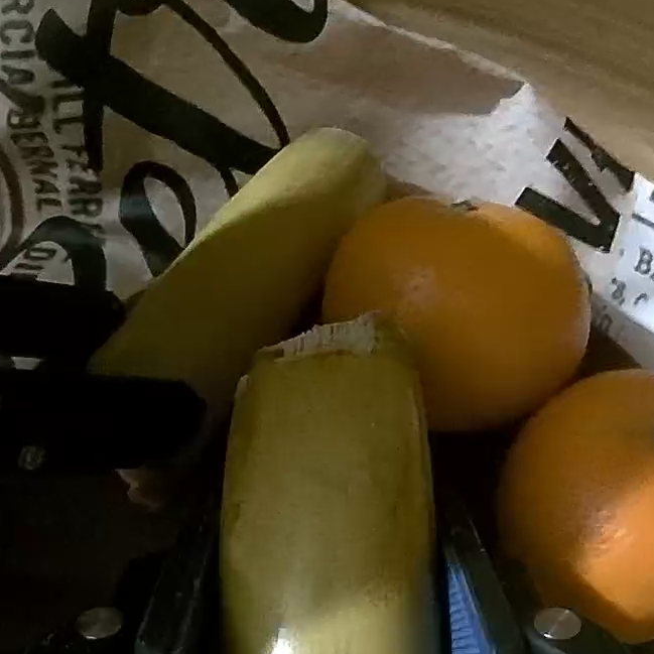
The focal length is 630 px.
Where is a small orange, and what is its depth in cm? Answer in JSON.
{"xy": [487, 294], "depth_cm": 12.9}
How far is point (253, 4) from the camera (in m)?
0.152
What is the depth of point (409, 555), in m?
0.093
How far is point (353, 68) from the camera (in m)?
0.168
